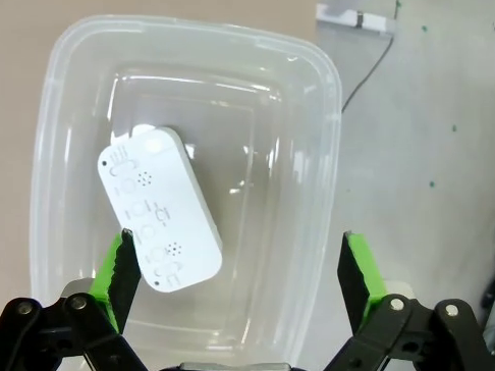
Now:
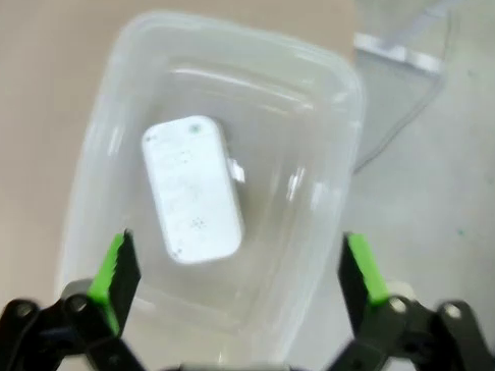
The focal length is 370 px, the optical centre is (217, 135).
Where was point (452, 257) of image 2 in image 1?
[430, 213]
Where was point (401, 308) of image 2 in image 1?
on the gripper
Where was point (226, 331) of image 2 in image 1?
[223, 347]
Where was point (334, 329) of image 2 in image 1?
[324, 302]
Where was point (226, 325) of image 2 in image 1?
[222, 341]
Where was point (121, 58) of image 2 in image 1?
[57, 79]
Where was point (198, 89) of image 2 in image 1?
[149, 95]
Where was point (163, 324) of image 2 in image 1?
[156, 350]
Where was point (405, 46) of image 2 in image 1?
[357, 10]
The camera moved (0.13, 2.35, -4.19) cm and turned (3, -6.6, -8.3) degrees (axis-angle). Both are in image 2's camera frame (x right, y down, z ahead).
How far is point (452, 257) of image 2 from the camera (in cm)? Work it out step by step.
Match in image 1: (430, 213)
Lens distortion: too large to triangulate
Depth: about 124.1 cm
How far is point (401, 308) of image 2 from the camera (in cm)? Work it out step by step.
Match in image 1: it moves with the camera, so can't triangulate
Depth: about 8.8 cm
